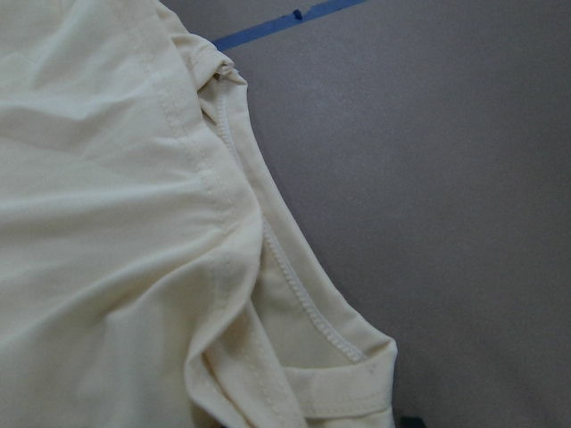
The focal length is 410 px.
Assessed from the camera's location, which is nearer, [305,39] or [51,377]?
[51,377]

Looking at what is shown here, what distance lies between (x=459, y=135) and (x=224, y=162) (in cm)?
11.4

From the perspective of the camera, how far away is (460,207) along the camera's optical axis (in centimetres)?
18.5

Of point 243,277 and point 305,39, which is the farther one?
point 305,39

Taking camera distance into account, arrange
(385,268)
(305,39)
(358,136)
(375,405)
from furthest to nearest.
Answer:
(305,39), (358,136), (385,268), (375,405)

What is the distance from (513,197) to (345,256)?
0.080 m

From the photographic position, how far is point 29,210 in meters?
0.191

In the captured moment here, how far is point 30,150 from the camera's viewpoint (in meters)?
0.207

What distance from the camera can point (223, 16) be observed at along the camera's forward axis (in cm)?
24.9

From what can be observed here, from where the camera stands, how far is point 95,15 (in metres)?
0.228

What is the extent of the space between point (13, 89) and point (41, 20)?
49mm

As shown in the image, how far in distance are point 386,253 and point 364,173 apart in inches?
1.61

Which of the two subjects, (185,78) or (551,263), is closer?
(551,263)

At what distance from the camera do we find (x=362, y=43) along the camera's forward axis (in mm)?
229

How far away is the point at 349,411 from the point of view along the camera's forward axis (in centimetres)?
15.2

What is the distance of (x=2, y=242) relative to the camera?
0.187m

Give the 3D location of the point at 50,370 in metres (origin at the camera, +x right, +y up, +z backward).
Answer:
(-0.092, -0.062, -0.160)

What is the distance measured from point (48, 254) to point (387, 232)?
15.1cm

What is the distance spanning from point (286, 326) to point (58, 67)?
0.186m

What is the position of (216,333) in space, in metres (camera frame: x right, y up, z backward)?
(-0.026, -0.045, -0.153)

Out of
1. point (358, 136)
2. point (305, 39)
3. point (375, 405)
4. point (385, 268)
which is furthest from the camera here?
point (305, 39)

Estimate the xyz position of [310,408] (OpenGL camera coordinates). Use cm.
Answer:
(0.9, -7.5, -15.7)

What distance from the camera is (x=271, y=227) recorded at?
0.189 m
